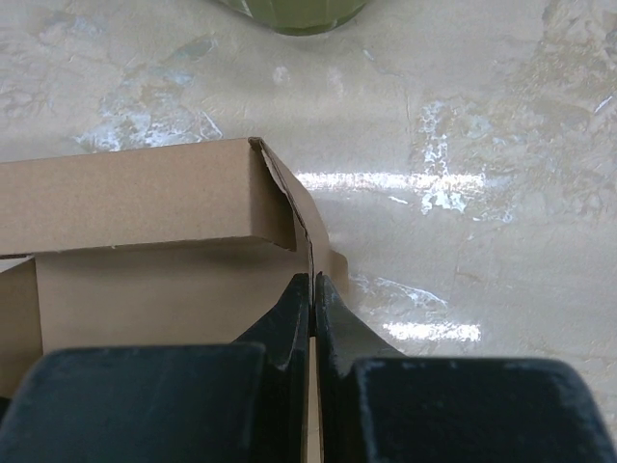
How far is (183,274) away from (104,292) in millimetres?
54

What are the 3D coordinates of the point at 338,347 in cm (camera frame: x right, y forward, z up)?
(0.5, 7.7, -2.3)

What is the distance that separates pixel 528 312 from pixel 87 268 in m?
0.295

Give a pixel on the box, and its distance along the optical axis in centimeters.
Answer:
[146,207], 11.0 centimeters

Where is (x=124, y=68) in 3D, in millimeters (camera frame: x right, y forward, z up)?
(-131, 256, 115)

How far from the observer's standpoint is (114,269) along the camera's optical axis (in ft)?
0.805

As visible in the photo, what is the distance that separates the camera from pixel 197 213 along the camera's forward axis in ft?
0.359

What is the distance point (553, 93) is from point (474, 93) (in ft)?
0.172

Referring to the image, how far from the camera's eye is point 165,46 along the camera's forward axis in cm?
25.5

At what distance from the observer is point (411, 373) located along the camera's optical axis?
32 mm

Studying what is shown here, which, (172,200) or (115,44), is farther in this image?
(115,44)

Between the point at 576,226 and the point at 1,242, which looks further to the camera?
the point at 576,226

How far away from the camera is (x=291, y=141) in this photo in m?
0.255

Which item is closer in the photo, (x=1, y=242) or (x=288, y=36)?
(x=1, y=242)

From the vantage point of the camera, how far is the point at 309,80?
9.98 inches

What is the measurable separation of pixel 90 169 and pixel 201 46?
180 mm

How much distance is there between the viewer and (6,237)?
0.362 feet

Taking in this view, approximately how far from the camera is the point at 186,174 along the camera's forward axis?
111 millimetres
